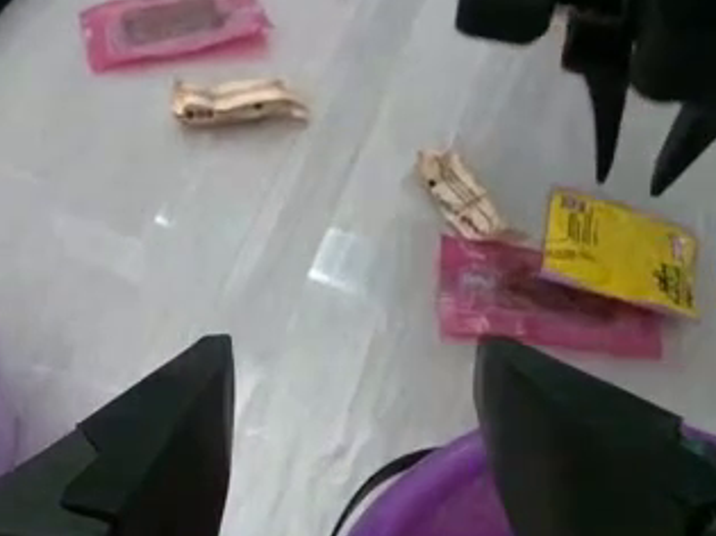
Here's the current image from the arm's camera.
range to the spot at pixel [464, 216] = 39.3 cm
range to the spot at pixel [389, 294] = 37.1 cm
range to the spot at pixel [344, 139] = 41.9 cm
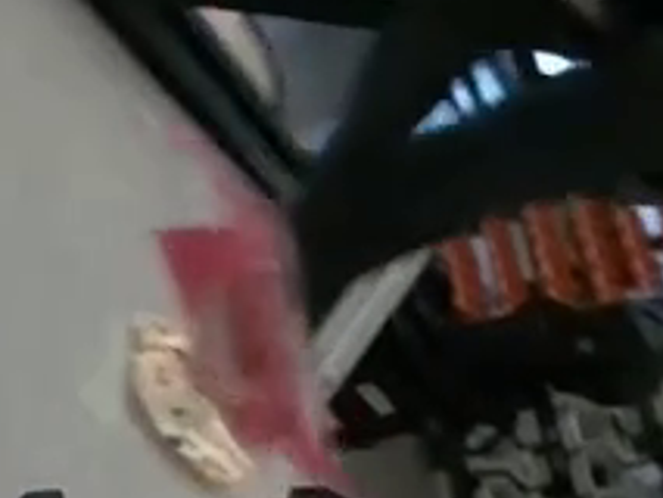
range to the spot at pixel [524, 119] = 18.5 cm
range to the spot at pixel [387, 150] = 18.7 cm
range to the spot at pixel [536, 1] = 18.1 cm
